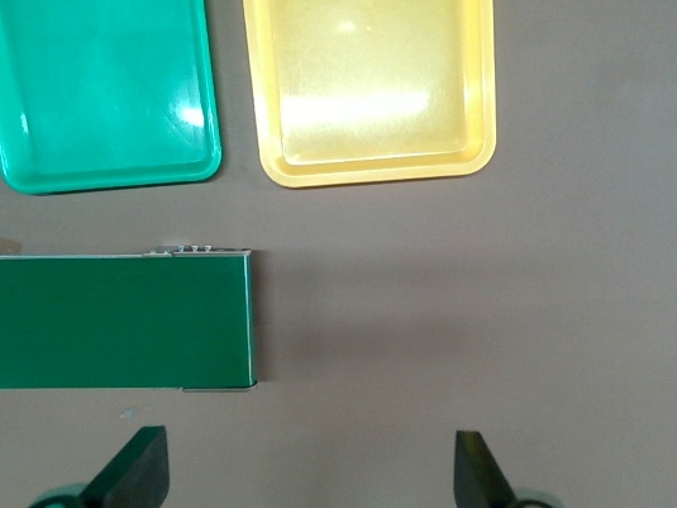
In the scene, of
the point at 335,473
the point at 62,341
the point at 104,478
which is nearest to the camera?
the point at 104,478

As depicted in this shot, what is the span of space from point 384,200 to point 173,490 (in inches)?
18.55

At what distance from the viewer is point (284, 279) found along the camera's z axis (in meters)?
0.60

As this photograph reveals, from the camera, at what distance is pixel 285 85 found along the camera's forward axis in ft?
1.84

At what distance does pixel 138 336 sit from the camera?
1.777 ft

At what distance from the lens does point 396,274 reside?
59.5 cm

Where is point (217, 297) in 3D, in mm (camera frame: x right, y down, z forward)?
(-132, 47, 536)

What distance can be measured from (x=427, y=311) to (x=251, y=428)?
0.896 feet

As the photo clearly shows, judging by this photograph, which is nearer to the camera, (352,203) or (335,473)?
(352,203)

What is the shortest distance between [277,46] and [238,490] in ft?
1.84

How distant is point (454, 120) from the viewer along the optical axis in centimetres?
56.5

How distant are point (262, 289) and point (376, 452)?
0.26 m

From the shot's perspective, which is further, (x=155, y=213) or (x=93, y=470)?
(x=93, y=470)

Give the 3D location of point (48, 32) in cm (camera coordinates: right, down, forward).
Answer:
(-32.5, -24.9, 55.7)

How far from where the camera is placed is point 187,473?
641mm

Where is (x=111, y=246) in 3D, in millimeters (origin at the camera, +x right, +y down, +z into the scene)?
(-273, -9, 595)

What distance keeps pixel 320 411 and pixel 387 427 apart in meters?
0.09

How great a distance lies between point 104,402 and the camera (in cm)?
62.7

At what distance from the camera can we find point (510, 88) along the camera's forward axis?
0.56 m

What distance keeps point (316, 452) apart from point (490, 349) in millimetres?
262

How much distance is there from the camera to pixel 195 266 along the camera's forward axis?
0.53m

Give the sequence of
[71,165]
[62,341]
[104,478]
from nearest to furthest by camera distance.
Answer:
[104,478]
[62,341]
[71,165]

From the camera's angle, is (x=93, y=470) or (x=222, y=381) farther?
(x=93, y=470)
